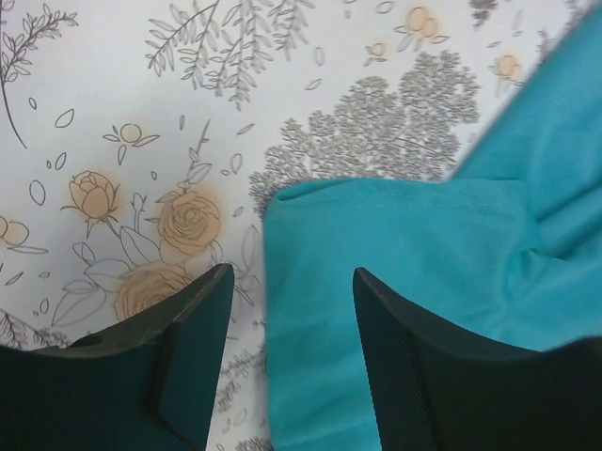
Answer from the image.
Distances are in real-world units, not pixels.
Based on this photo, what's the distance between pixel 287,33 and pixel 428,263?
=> ~13.0 cm
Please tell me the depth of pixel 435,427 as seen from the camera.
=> ~6.5 cm
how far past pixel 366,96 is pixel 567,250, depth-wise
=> ~3.1 cm
